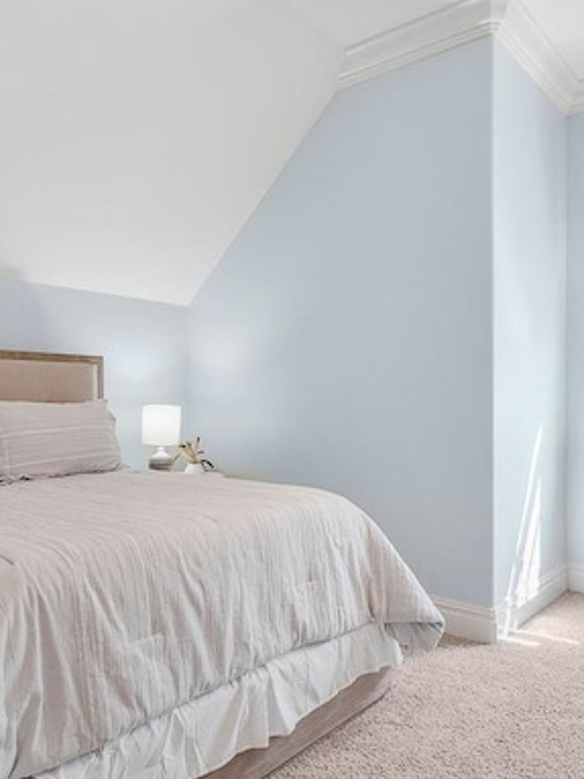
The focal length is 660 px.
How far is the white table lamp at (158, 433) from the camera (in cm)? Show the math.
Edges: (160, 404), (160, 470)
Physical span ≈ 36.3 cm
Apparent span = 470 − 404 = 66 px
Distance from the camera = focal length × physical span ÷ apparent span = 660 × 36.3 ÷ 66 = 363.0 cm
